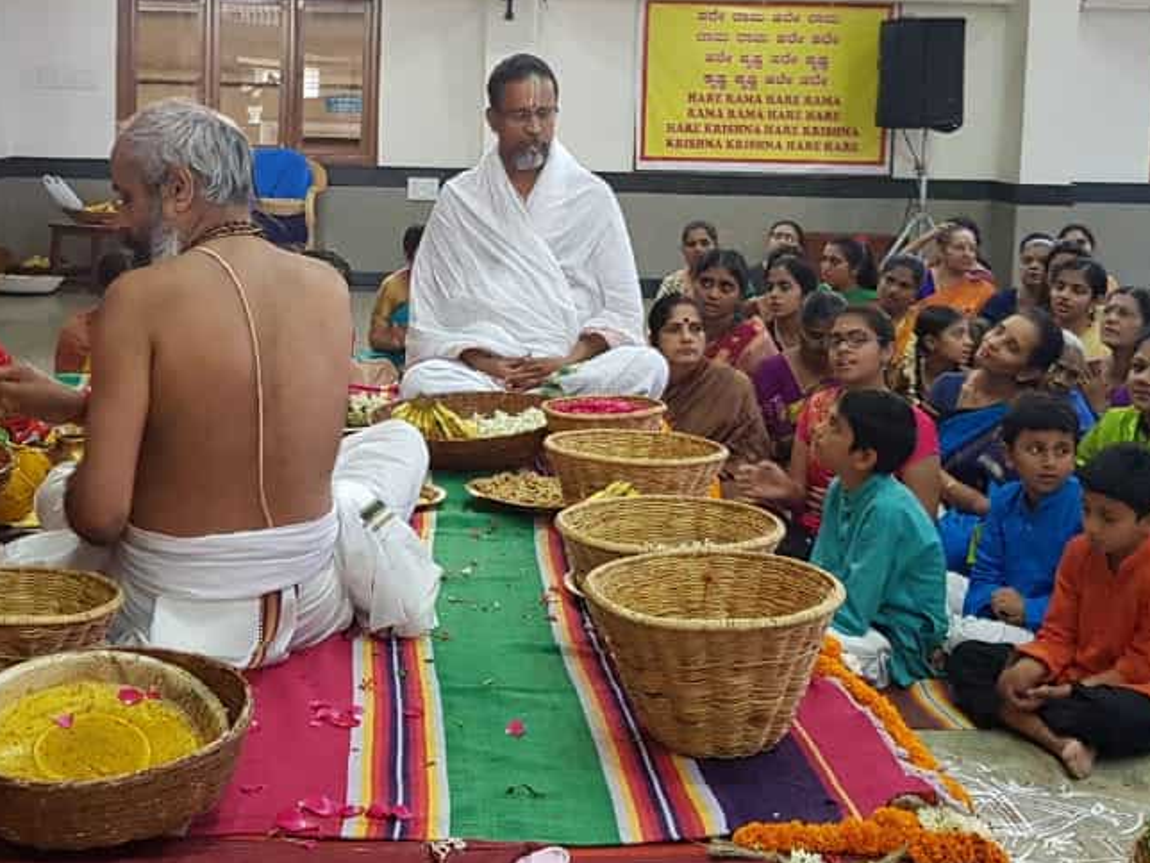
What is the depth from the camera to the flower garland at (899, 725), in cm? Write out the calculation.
Opposite edges: (820, 650), (968, 807)
Physical size across the line of sight ≈ 38.2 cm
Size in pixels = √((968 − 820)² + (807 − 650)²) = 216 px
Focal length ≈ 1600 px
Depth = focal length × physical size / size in pixels = 1600 × 38.2 / 216 = 283.0 cm
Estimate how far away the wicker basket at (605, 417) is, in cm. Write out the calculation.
Opposite edges: (545, 415), (667, 412)
Physical size across the line of sight ≈ 32.0 cm
Size in pixels = √((667 − 545)² + (415 − 412)²) = 122 px
Depth = focal length × physical size / size in pixels = 1600 × 32.0 / 122 = 419.7 cm
